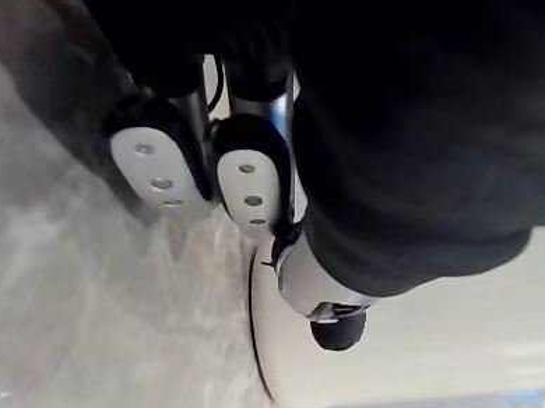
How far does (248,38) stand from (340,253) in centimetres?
4.4

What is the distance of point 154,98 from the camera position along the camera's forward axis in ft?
0.33

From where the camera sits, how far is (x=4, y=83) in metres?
0.08

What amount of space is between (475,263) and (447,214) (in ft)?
0.06

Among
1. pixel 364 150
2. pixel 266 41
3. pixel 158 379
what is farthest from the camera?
pixel 158 379

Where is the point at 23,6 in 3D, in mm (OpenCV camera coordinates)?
(-44, -35, 86)

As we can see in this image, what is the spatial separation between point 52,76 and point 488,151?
8.0 centimetres

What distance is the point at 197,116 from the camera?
0.11 m

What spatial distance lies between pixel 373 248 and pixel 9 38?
0.07 metres

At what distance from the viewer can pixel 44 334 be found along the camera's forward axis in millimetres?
93

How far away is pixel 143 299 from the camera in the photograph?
10.7cm

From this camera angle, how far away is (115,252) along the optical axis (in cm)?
9.9

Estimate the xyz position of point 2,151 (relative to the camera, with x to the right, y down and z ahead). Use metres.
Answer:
(-0.043, -0.008, 0.077)

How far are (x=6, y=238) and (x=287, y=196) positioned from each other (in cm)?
6.0

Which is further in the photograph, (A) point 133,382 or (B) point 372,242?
(A) point 133,382

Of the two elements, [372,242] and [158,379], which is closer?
[372,242]

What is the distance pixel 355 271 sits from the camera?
0.09 meters

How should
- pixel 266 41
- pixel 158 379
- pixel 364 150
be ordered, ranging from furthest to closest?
pixel 158 379, pixel 266 41, pixel 364 150

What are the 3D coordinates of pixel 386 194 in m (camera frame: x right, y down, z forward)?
(0.017, -0.001, 0.063)

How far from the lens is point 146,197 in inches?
4.62

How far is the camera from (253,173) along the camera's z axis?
106mm

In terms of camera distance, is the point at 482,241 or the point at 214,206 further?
the point at 214,206

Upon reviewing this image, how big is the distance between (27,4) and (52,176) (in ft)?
0.10
